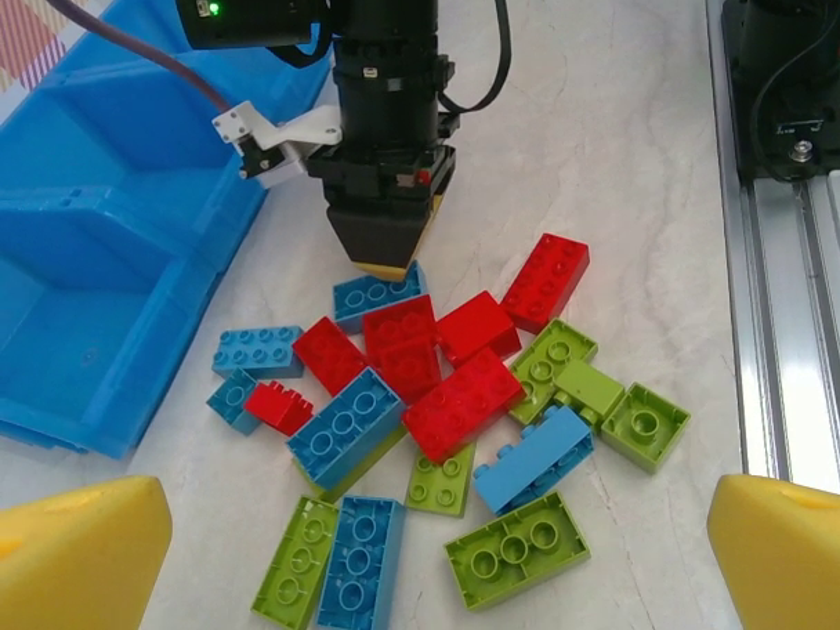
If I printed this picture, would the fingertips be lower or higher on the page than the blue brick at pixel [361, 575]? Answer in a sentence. The fingertips are higher in the picture.
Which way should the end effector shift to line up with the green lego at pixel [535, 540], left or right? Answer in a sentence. In this image, the green lego at pixel [535, 540] sits on the gripper's right.
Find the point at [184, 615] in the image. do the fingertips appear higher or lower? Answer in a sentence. In the image, the fingertips appear higher than the point at [184, 615].
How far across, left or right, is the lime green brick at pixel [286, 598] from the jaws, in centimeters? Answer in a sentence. The sideways correction needed to align the end effector with the lime green brick at pixel [286, 598] is 8.0 centimeters to the left.
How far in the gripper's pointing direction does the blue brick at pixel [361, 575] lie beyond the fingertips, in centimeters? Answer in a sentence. Only counting the approach direction, the blue brick at pixel [361, 575] is forward of the fingertip plane by 11.6 centimeters.
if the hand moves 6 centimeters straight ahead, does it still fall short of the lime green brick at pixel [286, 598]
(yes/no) yes
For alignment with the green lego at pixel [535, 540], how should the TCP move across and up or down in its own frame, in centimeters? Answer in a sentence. The alignment correction needed for the green lego at pixel [535, 540] in the gripper's frame is 4.8 centimeters to the right and 14.5 centimeters down.
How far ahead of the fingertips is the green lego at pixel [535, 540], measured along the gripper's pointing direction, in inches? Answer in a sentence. Depth-wise, along the approach, the green lego at pixel [535, 540] lies in front of the fingers by 4.5 inches.
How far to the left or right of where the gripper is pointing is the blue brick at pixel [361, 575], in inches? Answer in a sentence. The TCP must translate sideways to align with the blue brick at pixel [361, 575], by 1.5 inches to the left.
